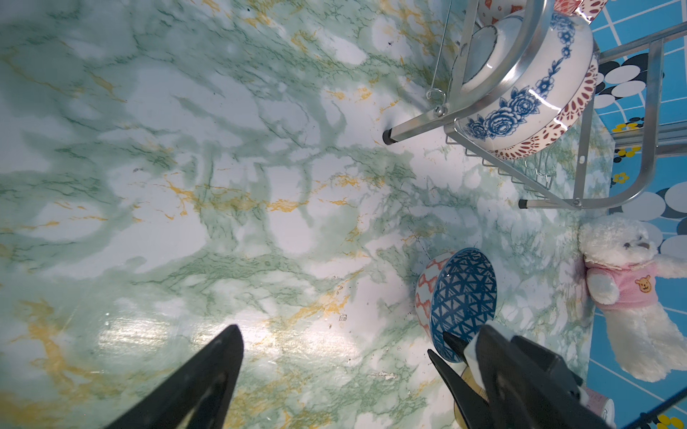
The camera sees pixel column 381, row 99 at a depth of 277 mm.
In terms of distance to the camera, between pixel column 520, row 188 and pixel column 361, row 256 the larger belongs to pixel column 520, row 188.
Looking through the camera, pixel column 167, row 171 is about 179 mm away.
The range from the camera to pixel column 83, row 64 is 157 mm.
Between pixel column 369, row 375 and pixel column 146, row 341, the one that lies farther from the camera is pixel column 369, row 375.
